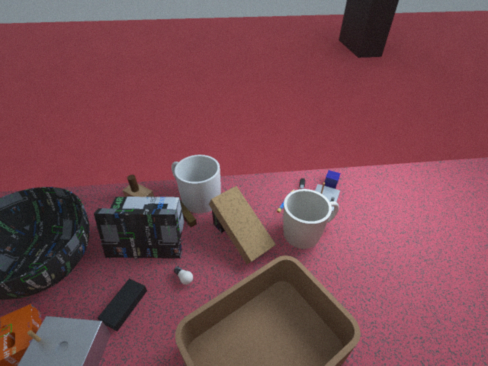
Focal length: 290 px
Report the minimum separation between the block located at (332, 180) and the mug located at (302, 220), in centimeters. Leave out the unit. 11.6
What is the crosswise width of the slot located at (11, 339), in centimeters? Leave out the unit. 1.1
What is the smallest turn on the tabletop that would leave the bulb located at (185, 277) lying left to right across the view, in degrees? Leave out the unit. 40
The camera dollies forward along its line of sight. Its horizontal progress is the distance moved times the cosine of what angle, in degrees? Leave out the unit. 42
